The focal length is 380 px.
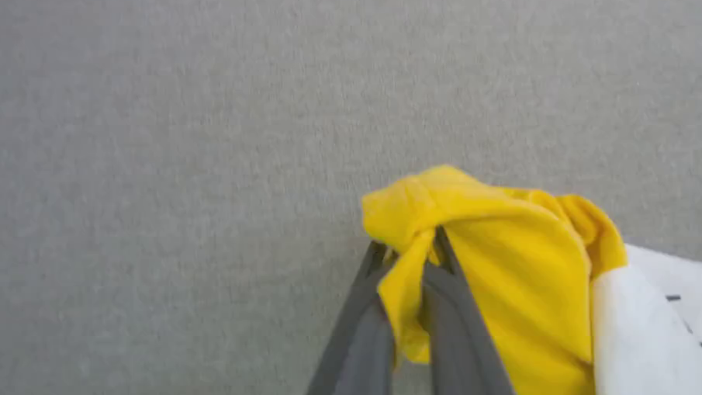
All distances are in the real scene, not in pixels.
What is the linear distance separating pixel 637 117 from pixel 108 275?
0.29 metres

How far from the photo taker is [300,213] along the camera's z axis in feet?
0.60

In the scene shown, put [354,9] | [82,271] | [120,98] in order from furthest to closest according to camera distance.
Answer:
1. [354,9]
2. [120,98]
3. [82,271]

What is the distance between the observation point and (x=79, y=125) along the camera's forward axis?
0.20 metres

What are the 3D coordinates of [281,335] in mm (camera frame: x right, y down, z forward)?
(-29, 58, 165)

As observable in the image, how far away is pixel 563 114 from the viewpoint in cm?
20.5

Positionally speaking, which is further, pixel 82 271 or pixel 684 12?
pixel 684 12

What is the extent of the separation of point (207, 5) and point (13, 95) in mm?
110

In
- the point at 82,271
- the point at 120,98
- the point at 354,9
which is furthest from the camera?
the point at 354,9

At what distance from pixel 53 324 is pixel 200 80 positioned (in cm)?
13.0

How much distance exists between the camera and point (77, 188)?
186mm

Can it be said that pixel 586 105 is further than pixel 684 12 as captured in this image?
No

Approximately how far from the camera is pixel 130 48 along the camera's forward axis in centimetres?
21.6

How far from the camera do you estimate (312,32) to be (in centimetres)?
22.3

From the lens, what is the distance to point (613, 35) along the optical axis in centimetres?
23.1

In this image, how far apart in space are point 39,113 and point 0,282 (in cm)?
8.3

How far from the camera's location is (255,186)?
18.7 cm

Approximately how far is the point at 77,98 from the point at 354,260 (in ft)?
0.54

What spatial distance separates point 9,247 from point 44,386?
63 mm

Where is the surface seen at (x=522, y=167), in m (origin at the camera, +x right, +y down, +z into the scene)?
(0.092, -0.017, 0.193)

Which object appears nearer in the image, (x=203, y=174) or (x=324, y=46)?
(x=203, y=174)

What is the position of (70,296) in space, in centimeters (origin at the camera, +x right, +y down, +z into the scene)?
(-11.8, 4.2, 17.0)

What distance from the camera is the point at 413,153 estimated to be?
0.19 m
